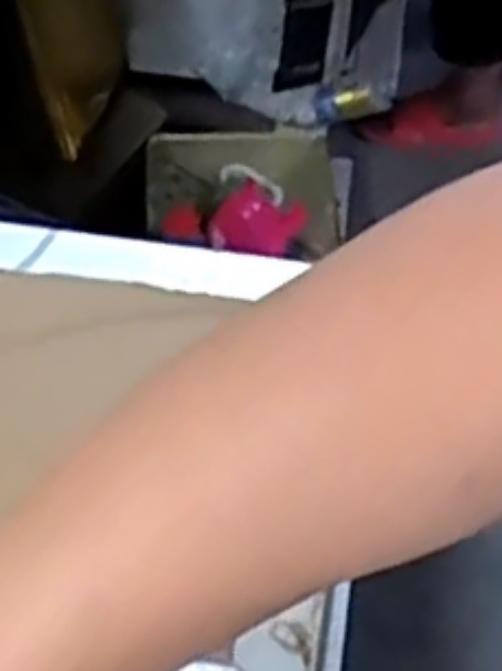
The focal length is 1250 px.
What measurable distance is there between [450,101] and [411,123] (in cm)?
21.1

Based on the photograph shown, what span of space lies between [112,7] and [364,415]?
1.484 meters

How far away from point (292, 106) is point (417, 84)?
48.1 cm

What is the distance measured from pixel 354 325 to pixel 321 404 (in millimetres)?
20

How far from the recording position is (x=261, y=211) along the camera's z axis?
1544 millimetres

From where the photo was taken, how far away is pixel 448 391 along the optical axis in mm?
280

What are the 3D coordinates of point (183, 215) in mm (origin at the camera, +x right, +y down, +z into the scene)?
(-87, -153, 1589)

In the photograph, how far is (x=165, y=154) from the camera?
1639 millimetres

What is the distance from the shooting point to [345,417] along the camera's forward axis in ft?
0.945

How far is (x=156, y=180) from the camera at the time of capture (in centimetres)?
160.6

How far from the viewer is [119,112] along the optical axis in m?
1.727

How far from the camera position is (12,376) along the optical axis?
0.615 meters

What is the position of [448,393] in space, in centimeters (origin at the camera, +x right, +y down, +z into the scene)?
(4.4, 1.3, 28.0)

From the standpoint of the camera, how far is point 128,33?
173.1cm

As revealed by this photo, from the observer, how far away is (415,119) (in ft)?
7.205

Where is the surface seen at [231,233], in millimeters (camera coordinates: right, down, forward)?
(-24, -125, 1523)
